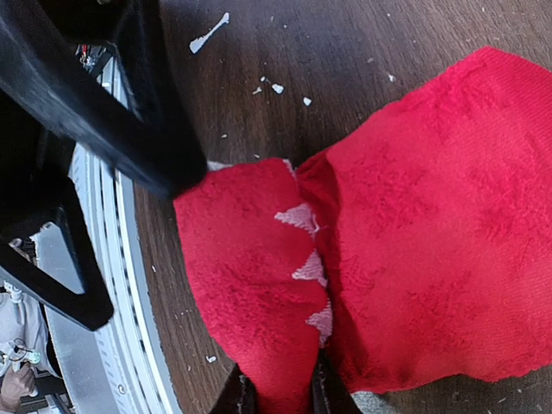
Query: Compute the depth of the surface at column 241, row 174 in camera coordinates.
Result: 3.0 inches, roughly.
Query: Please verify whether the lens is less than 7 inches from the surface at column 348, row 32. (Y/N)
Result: Y
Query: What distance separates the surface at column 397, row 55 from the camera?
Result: Around 3.2 inches.
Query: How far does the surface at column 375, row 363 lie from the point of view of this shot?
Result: 2.9 inches, roughly.
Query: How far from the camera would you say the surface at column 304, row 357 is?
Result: Roughly 2.7 inches.
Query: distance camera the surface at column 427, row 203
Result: Estimated at 2.6 inches.
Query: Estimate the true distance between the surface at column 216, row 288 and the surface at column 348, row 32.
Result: Looks like 3.7 inches.
